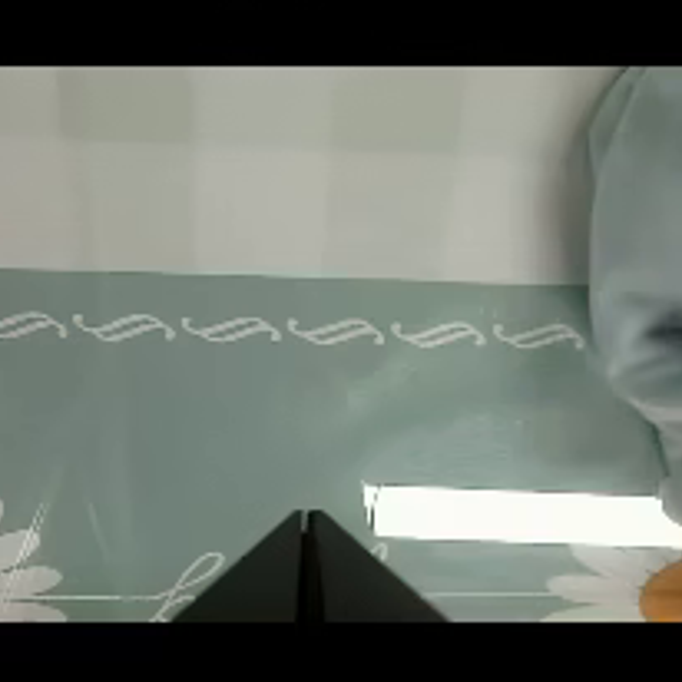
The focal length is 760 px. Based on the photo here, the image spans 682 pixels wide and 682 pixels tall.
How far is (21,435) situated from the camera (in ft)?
0.913

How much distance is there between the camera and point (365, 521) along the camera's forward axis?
1.034 ft

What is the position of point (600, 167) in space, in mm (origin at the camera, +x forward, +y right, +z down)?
(257, 84, -56)

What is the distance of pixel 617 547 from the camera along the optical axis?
13.29 inches

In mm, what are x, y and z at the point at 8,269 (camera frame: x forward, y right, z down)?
(252, -112, -24)

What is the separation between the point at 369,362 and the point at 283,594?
151 mm

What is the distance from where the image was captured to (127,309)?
26.3cm

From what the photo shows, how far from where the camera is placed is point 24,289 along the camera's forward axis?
0.838 feet

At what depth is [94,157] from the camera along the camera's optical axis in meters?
0.241

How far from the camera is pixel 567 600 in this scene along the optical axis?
34.7cm

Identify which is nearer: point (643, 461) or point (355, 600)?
point (355, 600)

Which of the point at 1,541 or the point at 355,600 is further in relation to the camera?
the point at 1,541

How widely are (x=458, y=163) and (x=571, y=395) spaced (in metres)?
0.105

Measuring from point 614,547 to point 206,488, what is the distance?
7.13 inches

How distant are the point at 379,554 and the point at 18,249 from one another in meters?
0.189

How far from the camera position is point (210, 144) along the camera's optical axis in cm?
24.4

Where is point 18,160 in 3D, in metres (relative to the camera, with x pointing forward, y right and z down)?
(0.238, -0.102, -0.057)

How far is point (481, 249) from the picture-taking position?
27.2cm

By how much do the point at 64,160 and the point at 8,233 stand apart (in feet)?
0.104

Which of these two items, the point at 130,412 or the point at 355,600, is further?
the point at 130,412

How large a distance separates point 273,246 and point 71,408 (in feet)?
0.319
